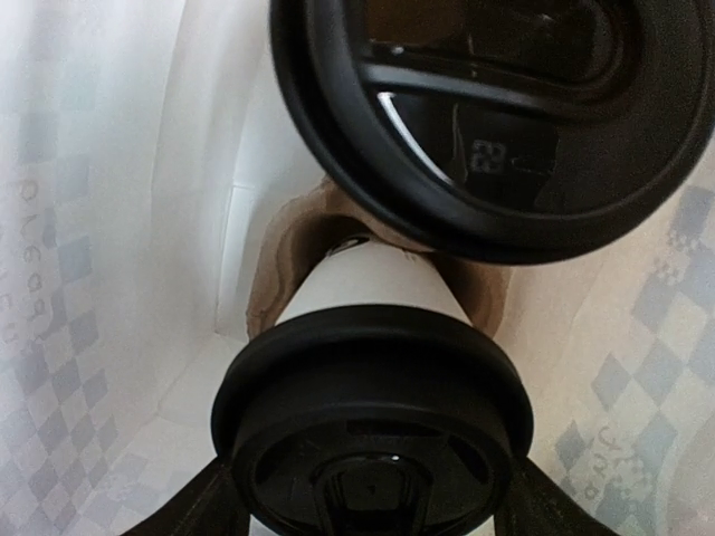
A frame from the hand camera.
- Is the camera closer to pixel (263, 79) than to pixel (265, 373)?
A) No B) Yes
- A)
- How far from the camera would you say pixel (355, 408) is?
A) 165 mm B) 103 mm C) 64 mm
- C)
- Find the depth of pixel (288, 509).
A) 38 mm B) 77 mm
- B)
